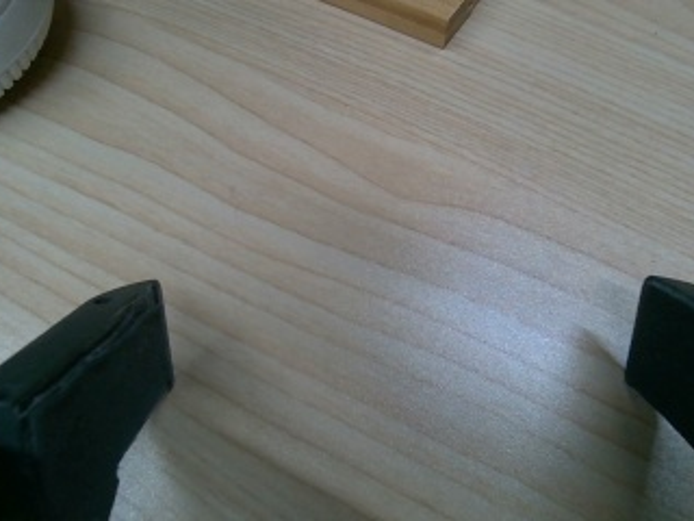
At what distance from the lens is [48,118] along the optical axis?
0.433 feet

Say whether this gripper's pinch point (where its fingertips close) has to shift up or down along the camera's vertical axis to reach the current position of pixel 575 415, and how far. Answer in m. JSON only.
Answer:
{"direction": "down", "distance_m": 0.025}

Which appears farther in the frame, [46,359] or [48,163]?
[48,163]

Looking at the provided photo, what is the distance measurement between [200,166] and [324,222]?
37 mm

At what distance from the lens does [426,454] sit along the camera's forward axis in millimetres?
92

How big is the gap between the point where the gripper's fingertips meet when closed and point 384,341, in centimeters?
1.5

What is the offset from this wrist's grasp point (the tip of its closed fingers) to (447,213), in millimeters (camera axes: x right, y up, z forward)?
(14, 18, 4)

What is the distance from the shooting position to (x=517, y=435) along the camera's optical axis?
93 millimetres

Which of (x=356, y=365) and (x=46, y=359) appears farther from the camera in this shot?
(x=356, y=365)

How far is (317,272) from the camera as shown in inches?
4.32

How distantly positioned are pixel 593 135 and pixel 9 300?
0.15 metres

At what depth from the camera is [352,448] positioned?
93 millimetres

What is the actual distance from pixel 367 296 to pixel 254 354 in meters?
0.03

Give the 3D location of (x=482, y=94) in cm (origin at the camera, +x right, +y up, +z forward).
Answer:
(3.9, 4.7, 13.3)

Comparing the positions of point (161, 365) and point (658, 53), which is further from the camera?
point (658, 53)

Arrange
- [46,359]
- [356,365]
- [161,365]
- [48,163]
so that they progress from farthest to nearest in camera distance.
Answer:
[48,163] > [356,365] > [161,365] > [46,359]

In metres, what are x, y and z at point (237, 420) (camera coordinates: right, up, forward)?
(-0.022, -0.032, 0.095)

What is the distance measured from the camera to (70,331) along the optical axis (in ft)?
0.21

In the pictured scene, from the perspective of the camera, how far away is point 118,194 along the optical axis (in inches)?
4.74

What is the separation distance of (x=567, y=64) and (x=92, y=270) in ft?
0.47

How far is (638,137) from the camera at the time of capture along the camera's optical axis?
12.6 cm

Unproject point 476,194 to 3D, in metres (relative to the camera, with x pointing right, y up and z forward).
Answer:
(0.033, 0.017, 0.119)

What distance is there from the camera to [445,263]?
11.0 centimetres

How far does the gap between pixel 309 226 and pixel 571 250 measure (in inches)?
2.49

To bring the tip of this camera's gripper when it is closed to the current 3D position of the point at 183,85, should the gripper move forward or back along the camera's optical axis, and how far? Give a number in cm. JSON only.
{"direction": "forward", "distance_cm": 2.4}

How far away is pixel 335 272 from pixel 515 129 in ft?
0.21

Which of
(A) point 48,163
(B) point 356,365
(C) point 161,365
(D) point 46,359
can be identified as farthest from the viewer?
(A) point 48,163
